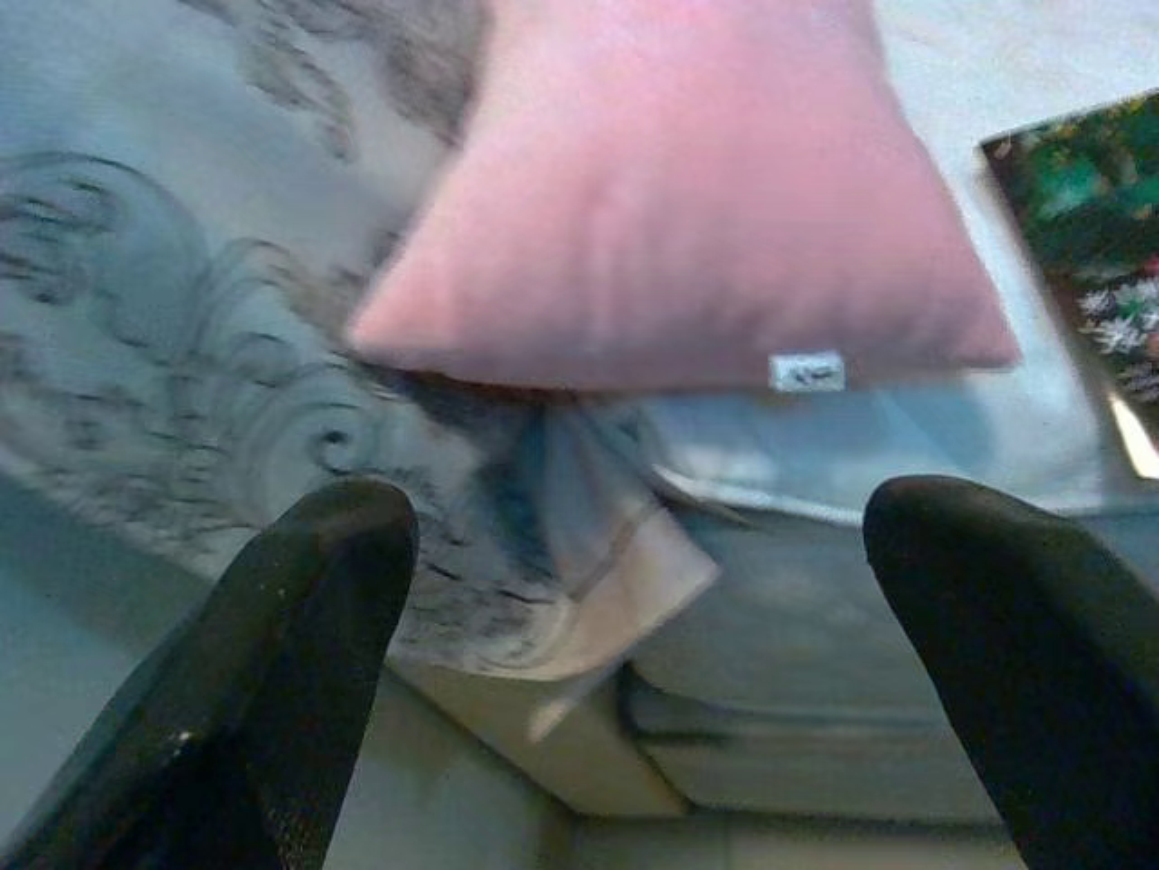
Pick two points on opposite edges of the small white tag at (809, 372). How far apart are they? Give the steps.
Actual span ≈ 3.4 cm
Edges: (770, 374), (844, 371)
Span in the image = √((844 - 770)² + (374 - 371)²) = 74 px
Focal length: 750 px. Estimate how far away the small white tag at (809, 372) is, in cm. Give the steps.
Distance = focal length · actual span / span in the image = 750 · 3.4 / 74 = 34.5 cm
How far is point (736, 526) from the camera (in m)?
0.426
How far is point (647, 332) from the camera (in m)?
0.339
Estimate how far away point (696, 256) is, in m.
0.328
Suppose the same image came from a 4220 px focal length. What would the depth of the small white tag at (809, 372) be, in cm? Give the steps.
Distance = focal length · actual span / span in the image = 4220 · 3.4 / 74 = 193.9 cm
